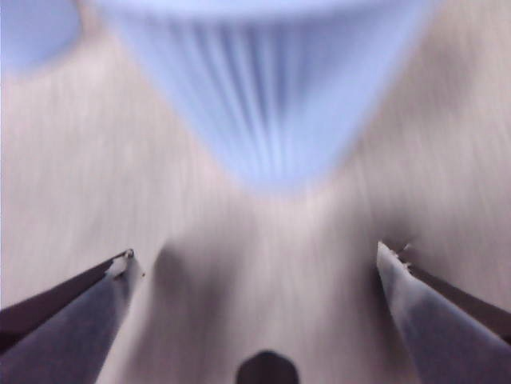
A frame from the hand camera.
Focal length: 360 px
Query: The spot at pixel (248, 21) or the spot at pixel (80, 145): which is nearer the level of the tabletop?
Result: spot at pixel (80, 145)
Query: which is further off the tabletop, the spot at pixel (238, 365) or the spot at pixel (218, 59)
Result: spot at pixel (218, 59)
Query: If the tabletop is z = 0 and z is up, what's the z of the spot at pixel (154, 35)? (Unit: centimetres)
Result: 9.4
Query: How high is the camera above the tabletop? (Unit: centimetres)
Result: 14.1
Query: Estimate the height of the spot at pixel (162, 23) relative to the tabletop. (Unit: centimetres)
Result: 9.8
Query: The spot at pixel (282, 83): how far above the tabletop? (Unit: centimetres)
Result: 8.2
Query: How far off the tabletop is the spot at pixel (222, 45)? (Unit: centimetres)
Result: 9.3
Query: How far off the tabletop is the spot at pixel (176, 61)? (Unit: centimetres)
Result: 8.7
